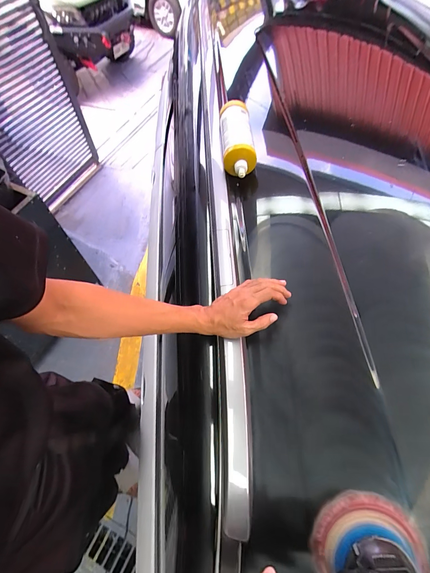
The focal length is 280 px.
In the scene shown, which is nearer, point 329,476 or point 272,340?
point 329,476

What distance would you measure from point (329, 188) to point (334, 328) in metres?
2.231

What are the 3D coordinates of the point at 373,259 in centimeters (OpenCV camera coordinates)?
(33.0, -5.6, 58.8)

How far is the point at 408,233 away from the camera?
1.969 feet

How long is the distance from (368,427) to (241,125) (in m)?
0.763

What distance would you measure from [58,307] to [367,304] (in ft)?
1.742

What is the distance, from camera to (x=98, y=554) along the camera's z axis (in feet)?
5.288

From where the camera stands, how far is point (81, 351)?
2044 mm

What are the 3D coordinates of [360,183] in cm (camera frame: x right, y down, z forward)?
(123.0, -87.6, 239.3)

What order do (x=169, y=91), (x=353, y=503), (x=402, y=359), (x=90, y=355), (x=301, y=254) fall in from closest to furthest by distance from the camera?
1. (x=353, y=503)
2. (x=402, y=359)
3. (x=301, y=254)
4. (x=169, y=91)
5. (x=90, y=355)

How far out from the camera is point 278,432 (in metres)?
0.495

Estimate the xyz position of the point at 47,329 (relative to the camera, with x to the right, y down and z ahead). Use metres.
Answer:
(-0.221, 0.057, 0.373)

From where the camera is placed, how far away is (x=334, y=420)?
486 millimetres

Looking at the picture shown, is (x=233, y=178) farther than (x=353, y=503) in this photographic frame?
Yes

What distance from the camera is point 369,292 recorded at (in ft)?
1.822

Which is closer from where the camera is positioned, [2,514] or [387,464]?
[2,514]

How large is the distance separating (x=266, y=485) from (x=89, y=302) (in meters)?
0.402

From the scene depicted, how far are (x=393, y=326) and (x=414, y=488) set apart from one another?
10.26 inches

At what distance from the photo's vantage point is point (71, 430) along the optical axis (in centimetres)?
45.1

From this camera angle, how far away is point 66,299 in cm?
37.8

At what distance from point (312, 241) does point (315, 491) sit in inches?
17.70

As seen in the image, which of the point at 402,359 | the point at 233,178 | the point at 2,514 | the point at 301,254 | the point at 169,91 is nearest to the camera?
the point at 2,514

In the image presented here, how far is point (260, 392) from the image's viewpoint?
1.727 feet
